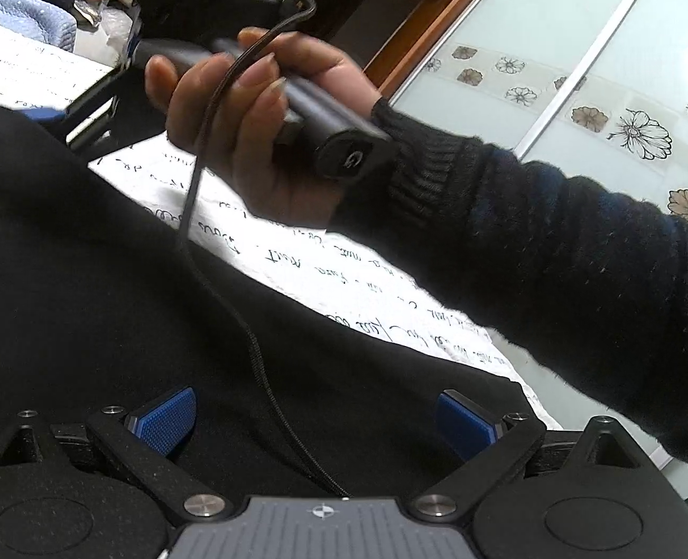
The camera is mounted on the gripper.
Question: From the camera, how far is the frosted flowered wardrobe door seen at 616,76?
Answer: Approximately 75.0 cm.

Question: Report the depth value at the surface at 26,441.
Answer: Approximately 6.7 cm.

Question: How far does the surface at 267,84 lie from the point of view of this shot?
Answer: Approximately 14.1 cm.

